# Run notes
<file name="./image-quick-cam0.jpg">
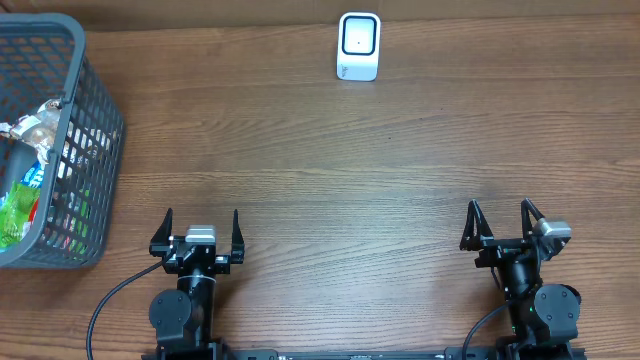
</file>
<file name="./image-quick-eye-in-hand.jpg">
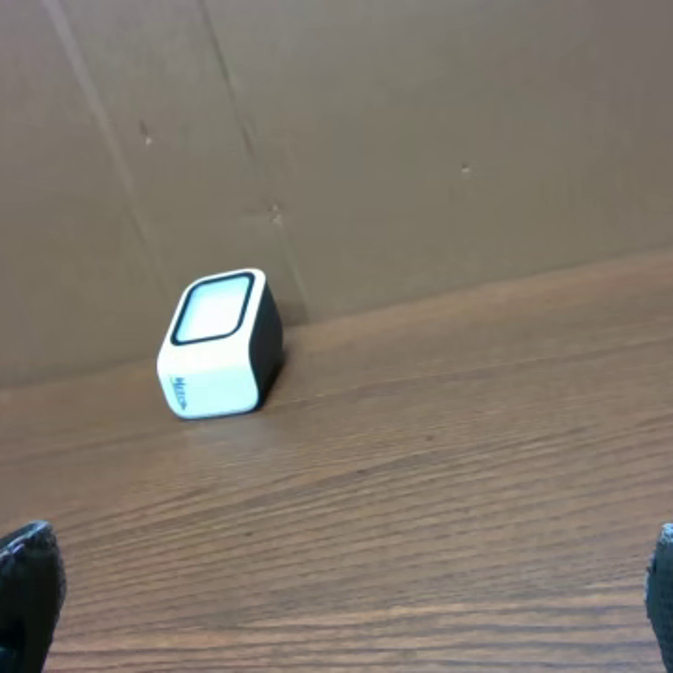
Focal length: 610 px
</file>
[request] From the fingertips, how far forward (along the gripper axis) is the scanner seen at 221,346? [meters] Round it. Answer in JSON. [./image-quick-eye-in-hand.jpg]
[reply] {"estimate_m": 0.39}
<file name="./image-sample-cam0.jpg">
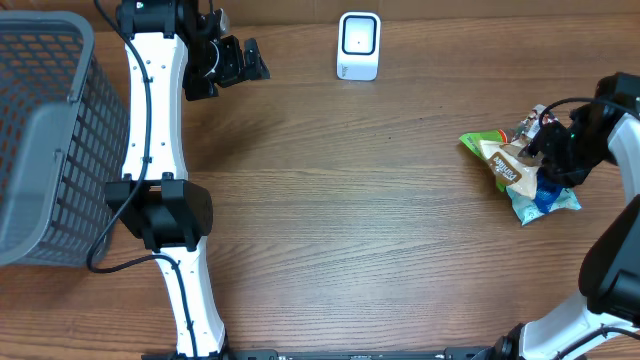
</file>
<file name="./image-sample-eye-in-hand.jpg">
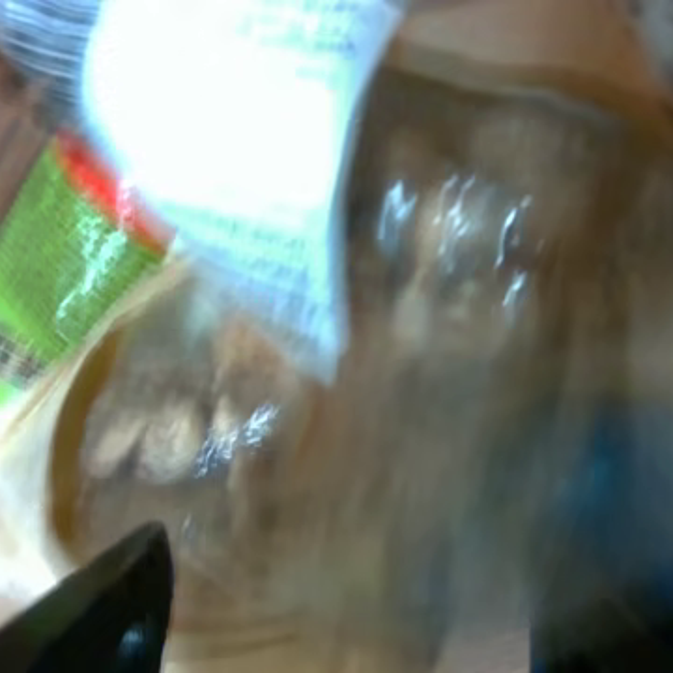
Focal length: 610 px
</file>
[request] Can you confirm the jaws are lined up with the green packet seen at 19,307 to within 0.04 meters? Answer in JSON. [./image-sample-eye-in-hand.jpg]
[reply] {"estimate": false}
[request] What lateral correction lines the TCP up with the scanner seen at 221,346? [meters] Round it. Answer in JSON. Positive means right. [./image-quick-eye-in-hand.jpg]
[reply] {"right_m": -0.11}
